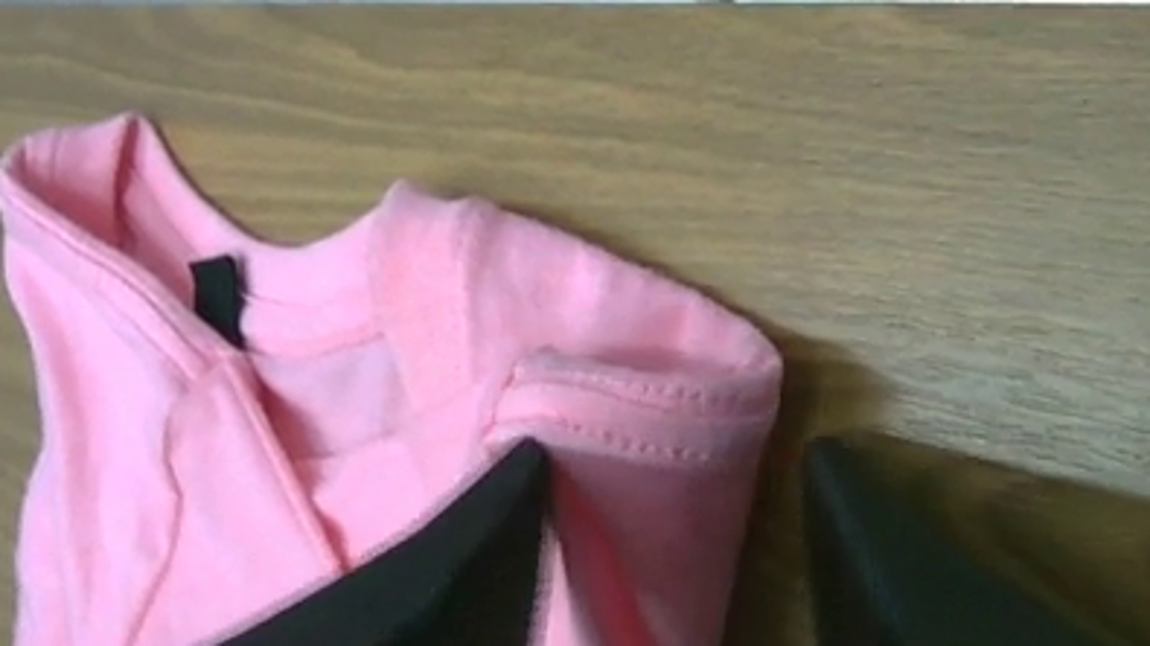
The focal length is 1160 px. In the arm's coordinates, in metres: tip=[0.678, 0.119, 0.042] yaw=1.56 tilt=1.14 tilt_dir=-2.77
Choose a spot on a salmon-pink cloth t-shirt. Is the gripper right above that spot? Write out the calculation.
Salmon-pink cloth t-shirt: pixel (216, 475)
Where the gripper would land: (676, 465)
Error right in the picture ~ -0.134 m
Error up in the picture ~ -0.001 m
Picture right, in the arm's axes = (cos(yaw), sin(yaw)) = (cos(1.56), sin(1.56)) = (0.011, 1.000)
Picture up, in the arm's axes = (-sin(yaw), cos(yaw)) = (-1.000, 0.011)
Move = error right * picture right + error up * picture up = -0.134 * (0.011, 1.000) + (-0.001) * (-1.000, 0.011) = (0.000, -0.134) m
Goal = tip + move = (0.678, 0.119) + (0.000, -0.134) = (0.678, -0.015) m
Distance to move = sqrt(0.000**2 + (-0.134)**2) = 0.134 m
Lined up (within 0.02 m)? 0.134 >= 0.02, so no
